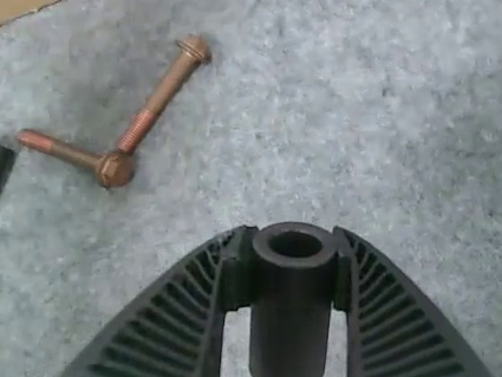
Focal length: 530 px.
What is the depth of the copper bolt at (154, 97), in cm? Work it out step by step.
Physical size ≈ 7.5 cm
Edge pixels: (115, 145), (204, 39)
Size in the image = √((204 − 115)² + (145 − 39)²) = 138 px
Distance from the camera = focal length × physical size ÷ size in the image = 530 × 7.5 ÷ 138 = 28.8 cm
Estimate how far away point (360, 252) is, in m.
0.12
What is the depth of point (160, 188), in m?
0.29
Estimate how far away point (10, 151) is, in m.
0.30
